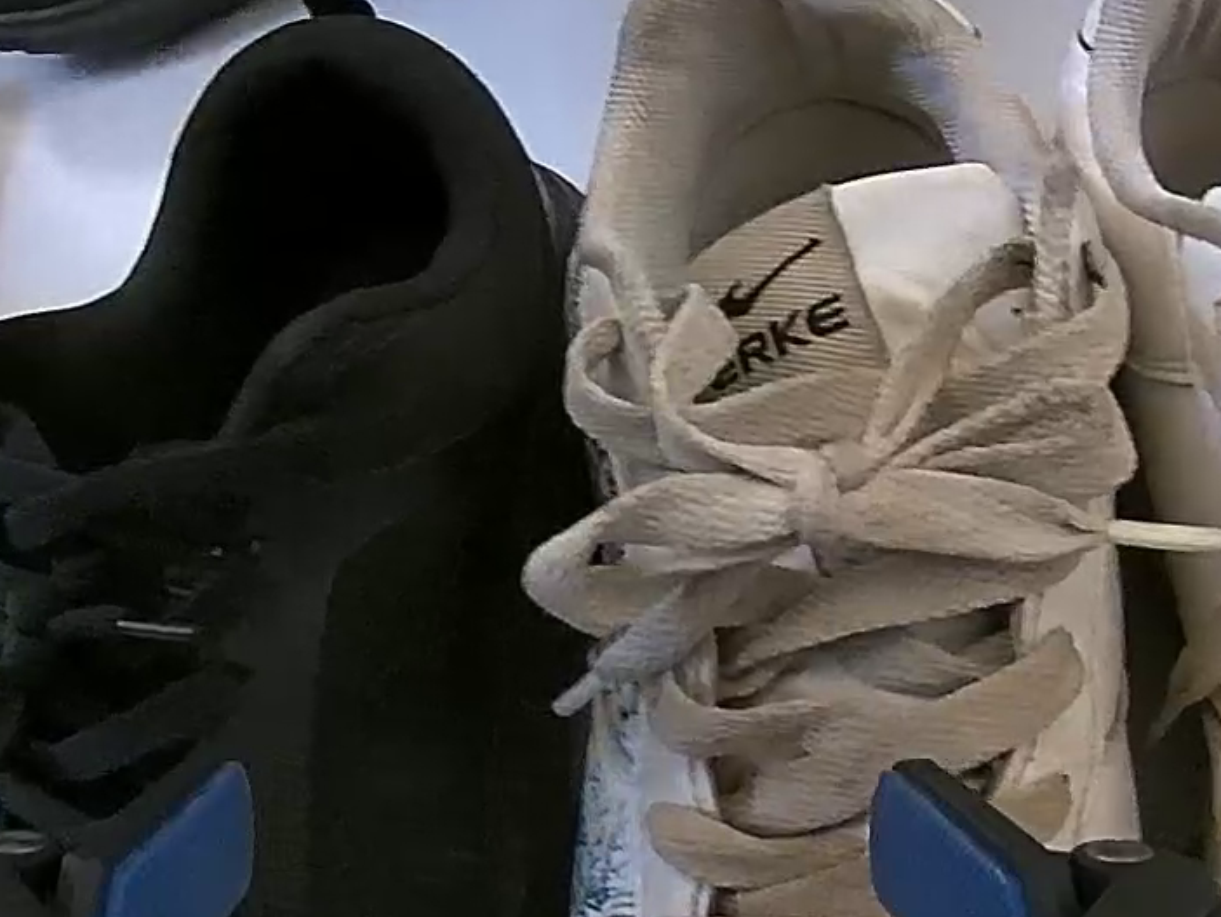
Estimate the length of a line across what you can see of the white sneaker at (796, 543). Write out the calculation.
Real size ≈ 7.0 cm
Opposite edges: (545, 545), (1110, 541)
Size in pixels = √((1110 - 545)² + (545 - 541)²) = 565 px
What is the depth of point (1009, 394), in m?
0.158
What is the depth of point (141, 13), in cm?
44.5
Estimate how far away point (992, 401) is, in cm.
16.0
